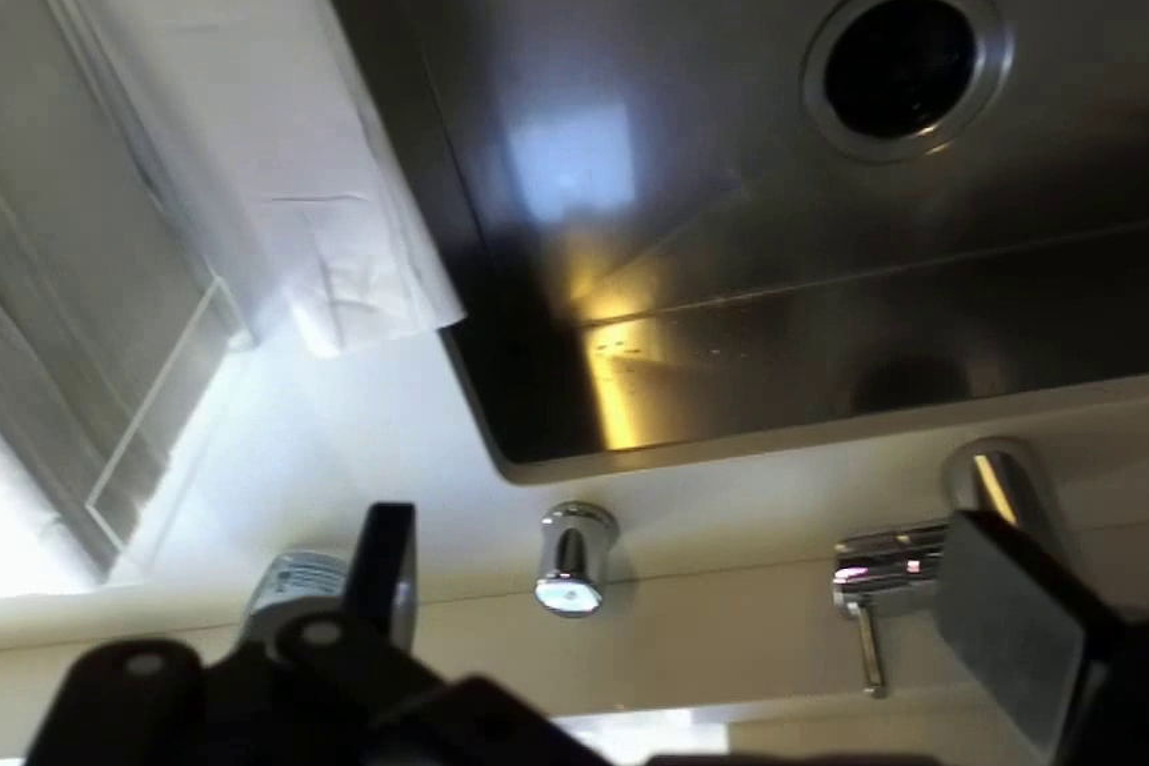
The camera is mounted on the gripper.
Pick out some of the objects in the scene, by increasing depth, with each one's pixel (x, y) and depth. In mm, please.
chrome faucet: [896, 572]; 519 mm
chrome faucet: [577, 536]; 604 mm

